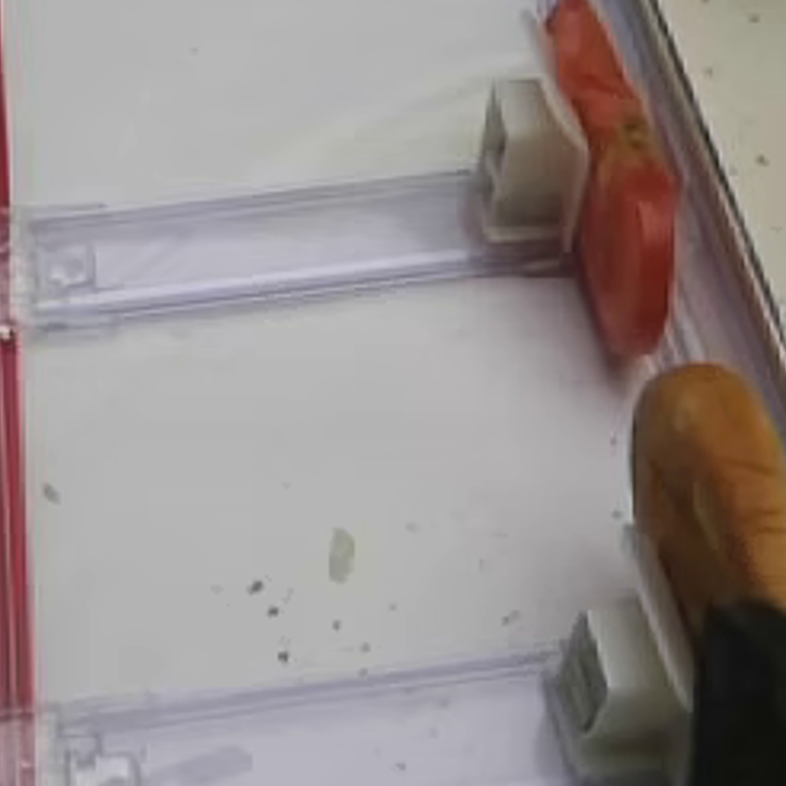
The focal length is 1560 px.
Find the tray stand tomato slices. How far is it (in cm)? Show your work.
Pixel: (615, 190)
Edge pixels: (597, 8), (645, 356)
Size in pixels = sqrt((645 - 597)^2 + (356 - 8)^2) = 351 px
Real size ≈ 8.6 cm
Distance from the camera = focal length * real size / size in pixels = 1560 * 8.6 / 351 = 38.2 cm
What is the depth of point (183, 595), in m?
0.356
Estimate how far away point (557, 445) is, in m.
0.375
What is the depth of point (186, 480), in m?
0.373
